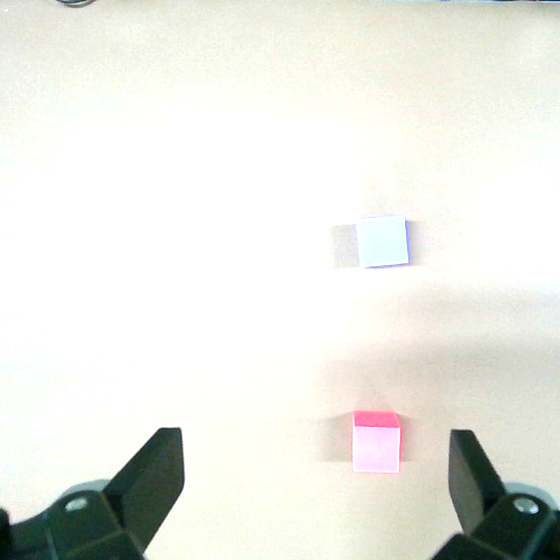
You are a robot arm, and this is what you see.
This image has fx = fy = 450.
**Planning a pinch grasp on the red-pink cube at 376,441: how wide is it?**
6.4 cm

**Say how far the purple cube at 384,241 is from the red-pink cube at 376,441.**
26.4 cm

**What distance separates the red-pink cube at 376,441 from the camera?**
59.9 cm

